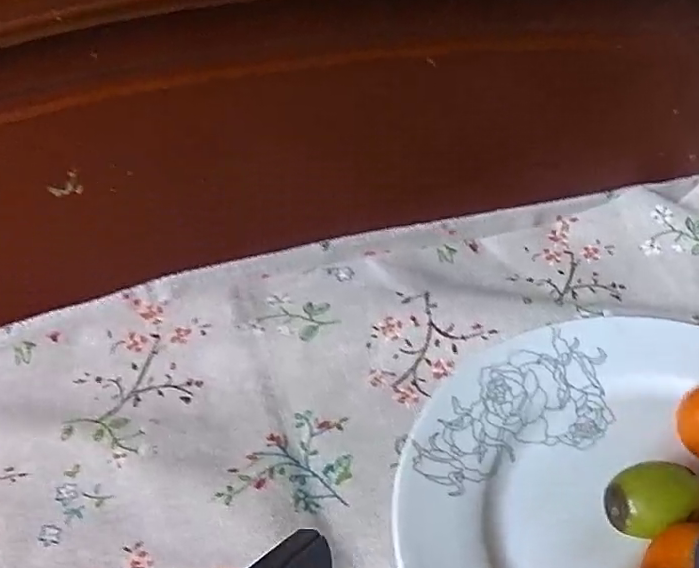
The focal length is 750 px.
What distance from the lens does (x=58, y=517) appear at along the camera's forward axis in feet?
0.839

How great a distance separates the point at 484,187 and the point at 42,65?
0.215 m

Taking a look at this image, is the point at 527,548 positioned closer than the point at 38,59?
Yes

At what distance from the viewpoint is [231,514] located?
0.829 ft

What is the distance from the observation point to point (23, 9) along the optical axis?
232 mm

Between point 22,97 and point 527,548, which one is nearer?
point 527,548

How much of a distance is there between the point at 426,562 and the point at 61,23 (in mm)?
221

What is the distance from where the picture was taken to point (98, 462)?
27.3 centimetres

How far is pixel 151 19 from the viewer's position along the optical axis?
26.1 cm

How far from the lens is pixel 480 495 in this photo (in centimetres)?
24.7

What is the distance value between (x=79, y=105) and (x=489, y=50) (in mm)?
172

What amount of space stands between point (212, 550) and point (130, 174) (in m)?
0.154

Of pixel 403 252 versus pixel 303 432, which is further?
pixel 403 252

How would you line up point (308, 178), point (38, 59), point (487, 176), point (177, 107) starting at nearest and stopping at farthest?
point (38, 59) → point (177, 107) → point (308, 178) → point (487, 176)

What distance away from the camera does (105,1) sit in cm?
24.0

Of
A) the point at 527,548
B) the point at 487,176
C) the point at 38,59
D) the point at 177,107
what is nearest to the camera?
the point at 527,548

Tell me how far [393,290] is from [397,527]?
0.123 m

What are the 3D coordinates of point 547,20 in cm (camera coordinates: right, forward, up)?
(8.2, 30.7, 11.8)

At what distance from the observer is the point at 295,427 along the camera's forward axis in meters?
0.287

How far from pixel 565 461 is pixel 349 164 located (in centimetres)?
15.9

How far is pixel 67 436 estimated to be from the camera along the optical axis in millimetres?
283

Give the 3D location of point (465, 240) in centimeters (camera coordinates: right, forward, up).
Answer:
(5.7, 36.7, 2.2)

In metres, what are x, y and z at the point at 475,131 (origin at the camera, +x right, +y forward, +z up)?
(0.057, 0.340, 0.071)
